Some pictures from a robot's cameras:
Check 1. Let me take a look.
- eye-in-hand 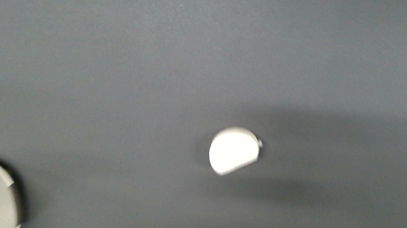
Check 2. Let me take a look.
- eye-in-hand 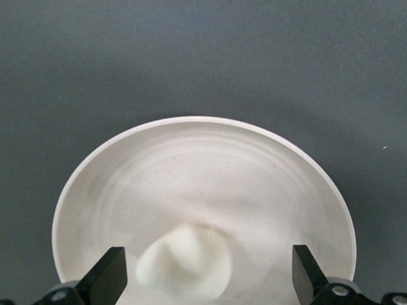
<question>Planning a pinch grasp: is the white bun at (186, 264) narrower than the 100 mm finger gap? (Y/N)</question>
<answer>Y</answer>
